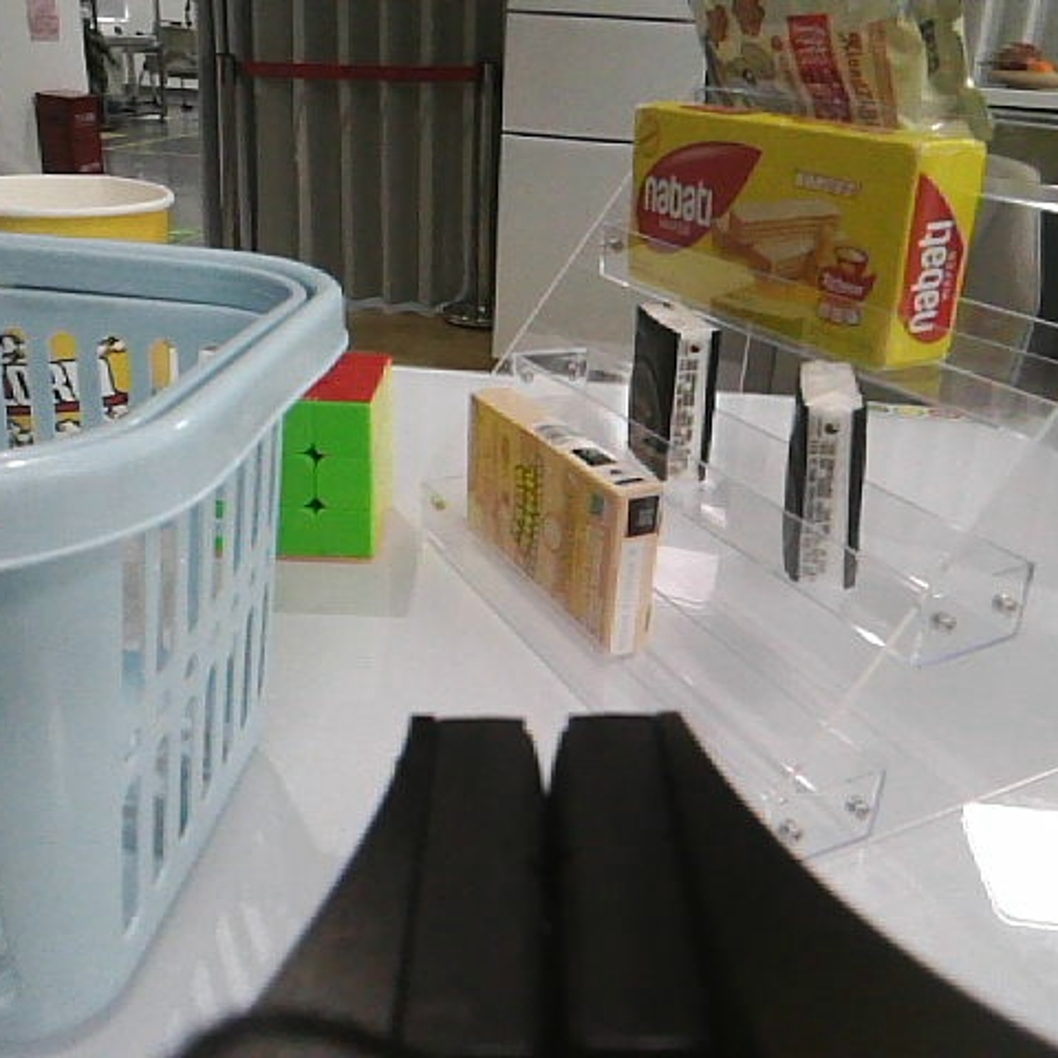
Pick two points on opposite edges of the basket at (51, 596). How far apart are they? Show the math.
Actual size ≈ 25.7 cm
Opposite edges: (87, 241), (87, 1017)
Size in pixels = 1017 - 241 = 776 px
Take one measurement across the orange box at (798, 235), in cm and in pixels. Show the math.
Actual size ≈ 9.1 cm
Opposite edges: (786, 335), (812, 121)
Size in pixels = sqrt((812 - 786)^2 + (335 - 121)^2) = 216 px
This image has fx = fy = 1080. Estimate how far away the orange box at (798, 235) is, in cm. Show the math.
Distance = focal length * actual size / size in pixels = 1080 * 9.1 / 216 = 45.5 cm
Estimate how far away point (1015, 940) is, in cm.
36.6
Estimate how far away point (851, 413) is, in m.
0.39
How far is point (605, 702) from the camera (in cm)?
48.0
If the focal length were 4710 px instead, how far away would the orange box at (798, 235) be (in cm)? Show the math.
Distance = focal length * actual size / size in pixels = 4710 * 9.1 / 216 = 198.4 cm
